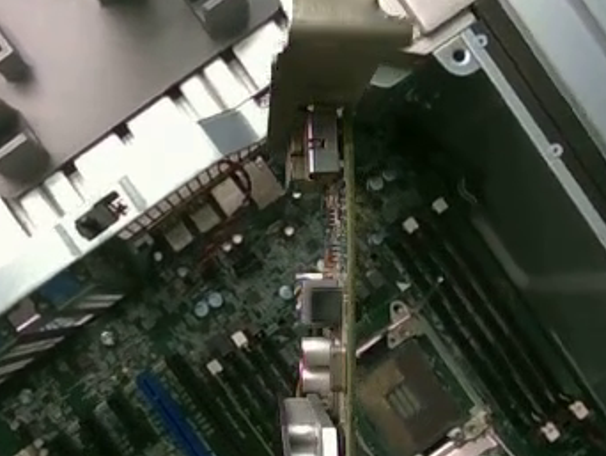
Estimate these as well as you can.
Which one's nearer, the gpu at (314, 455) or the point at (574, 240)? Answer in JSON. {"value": "gpu at (314, 455)"}
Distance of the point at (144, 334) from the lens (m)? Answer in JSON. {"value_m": 0.396}
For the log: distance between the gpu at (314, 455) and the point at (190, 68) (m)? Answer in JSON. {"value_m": 0.336}
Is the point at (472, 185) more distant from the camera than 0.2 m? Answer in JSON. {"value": true}
